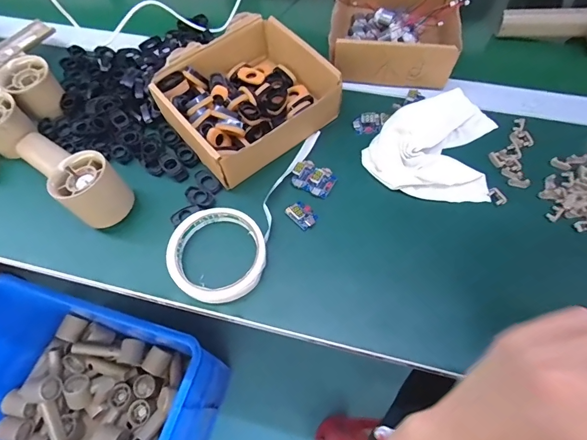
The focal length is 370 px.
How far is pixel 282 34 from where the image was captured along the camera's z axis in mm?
432

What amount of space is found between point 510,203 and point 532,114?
13.2 centimetres

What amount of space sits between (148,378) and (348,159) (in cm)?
79.5

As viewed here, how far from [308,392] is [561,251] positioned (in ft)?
2.360

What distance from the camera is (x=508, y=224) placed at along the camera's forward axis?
376 mm

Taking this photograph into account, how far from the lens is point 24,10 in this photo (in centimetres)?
120.3

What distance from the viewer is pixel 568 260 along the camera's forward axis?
35.4 cm

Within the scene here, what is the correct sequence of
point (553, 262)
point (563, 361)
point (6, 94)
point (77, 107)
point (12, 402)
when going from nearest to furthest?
1. point (563, 361)
2. point (553, 262)
3. point (6, 94)
4. point (77, 107)
5. point (12, 402)

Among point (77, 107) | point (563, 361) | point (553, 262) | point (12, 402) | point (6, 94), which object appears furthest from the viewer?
point (12, 402)

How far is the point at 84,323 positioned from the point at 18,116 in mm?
632

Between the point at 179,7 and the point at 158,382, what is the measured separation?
116.0cm

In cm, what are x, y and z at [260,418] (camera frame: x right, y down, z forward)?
(-8.2, 49.2, 92.6)

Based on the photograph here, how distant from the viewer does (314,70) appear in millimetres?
423

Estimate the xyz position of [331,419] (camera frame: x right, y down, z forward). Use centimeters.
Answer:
(9.0, 47.1, 88.2)

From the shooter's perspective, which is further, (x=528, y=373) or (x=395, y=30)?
(x=395, y=30)

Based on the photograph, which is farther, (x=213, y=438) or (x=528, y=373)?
(x=213, y=438)

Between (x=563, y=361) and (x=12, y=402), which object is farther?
(x=12, y=402)

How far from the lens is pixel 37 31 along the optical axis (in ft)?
1.623

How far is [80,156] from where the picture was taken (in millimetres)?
359

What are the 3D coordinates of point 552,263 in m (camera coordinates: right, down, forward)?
(0.247, 0.041, 0.358)

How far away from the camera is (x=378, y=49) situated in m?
0.413

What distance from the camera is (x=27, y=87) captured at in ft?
1.383

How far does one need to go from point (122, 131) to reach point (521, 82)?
1.989 feet
